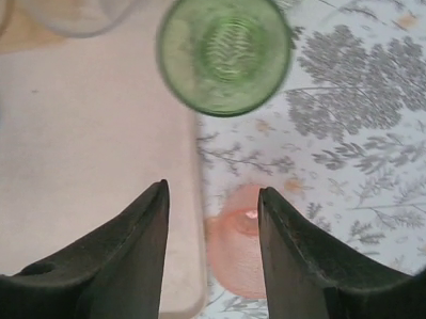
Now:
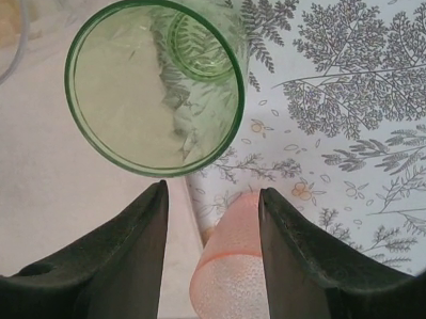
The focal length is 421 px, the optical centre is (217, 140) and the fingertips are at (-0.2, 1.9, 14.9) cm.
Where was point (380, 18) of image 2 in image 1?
[363, 47]
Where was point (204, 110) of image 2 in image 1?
[222, 105]
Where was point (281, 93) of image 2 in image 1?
[283, 99]
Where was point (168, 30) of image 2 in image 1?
[199, 39]
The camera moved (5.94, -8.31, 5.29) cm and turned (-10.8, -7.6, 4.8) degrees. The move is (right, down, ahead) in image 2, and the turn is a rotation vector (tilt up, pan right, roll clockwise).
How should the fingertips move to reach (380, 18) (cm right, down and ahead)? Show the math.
In image 1: (363, 47)
Lens distortion: small
Corrected for the turn = (363, 47) rotated by (10.8, 7.6, -4.8) degrees = (429, -66)
Shift in y = -66 − 18 = -84 px
Pixels from centre = -66 − 140 = -206 px
Depth = (focal length × move down − pixels from centre × move ahead) ÷ shift = (421 × (-8.31) − (-206) × 5.29) ÷ (-84) = (-3498.51 − (-1089.74)) ÷ (-84) = -2408.77 ÷ (-84) = 28.7 cm
Right of the camera = (x − centre x) × depth ÷ focal length = (380 − 217) × 28.7 ÷ 421 = 11.1 cm
Down from the camera = (y − centre y) × depth ÷ focal length = (18 − 140) × 28.7 ÷ 421 = -8.3 cm
From the fingertips = (right, down, depth) − fingertips = (11.1, -8.3, 28.7) − (-0.2, 1.9, 14.9) = (11.3, -10.2, 13.8) cm
Is that point where the fingertips would close? no
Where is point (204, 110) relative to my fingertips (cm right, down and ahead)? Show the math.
In image 1: (222, 105)
Lens distortion: small
Corrected for the turn = (222, 105) rotated by (10.8, 7.6, -4.8) degrees = (273, 19)
Shift in y = 19 − 110 = -91 px
Pixels from centre = 19 − 140 = -121 px
Depth = (focal length × move down − pixels from centre × move ahead) ÷ shift = (421 × (-8.31) − (-121) × 5.29) ÷ (-91) = (-3498.51 − (-640.09)) ÷ (-91) = -2858.42 ÷ (-91) = 31.4 cm
Right of the camera = (x − centre x) × depth ÷ focal length = (204 − 217) × 31.4 ÷ 421 = -1.0 cm
Down from the camera = (y − centre y) × depth ÷ focal length = (110 − 140) × 31.4 ÷ 421 = -2.2 cm
From the fingertips = (right, down, depth) − fingertips = (-1.0, -2.2, 31.4) − (-0.2, 1.9, 14.9) = (-0.8, -4.1, 16.5) cm
Is that point where the fingertips would close? no
